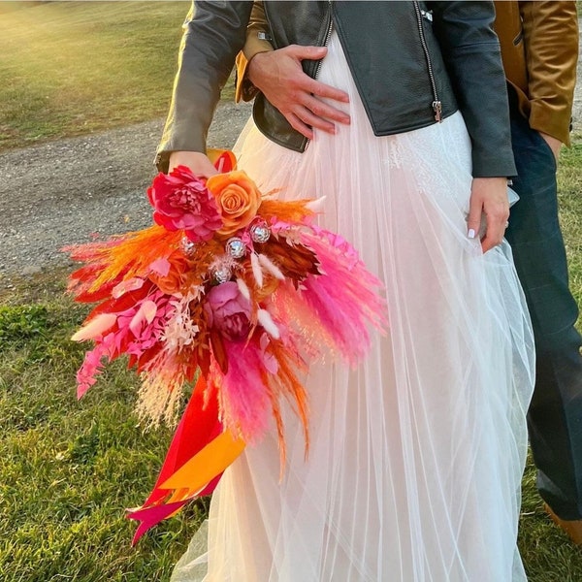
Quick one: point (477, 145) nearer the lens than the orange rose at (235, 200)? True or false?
False.
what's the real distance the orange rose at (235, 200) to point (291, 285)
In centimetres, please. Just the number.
16.8
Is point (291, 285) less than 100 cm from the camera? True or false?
False.
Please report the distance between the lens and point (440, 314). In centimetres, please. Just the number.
197.7
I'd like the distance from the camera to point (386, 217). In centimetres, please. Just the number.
193.5
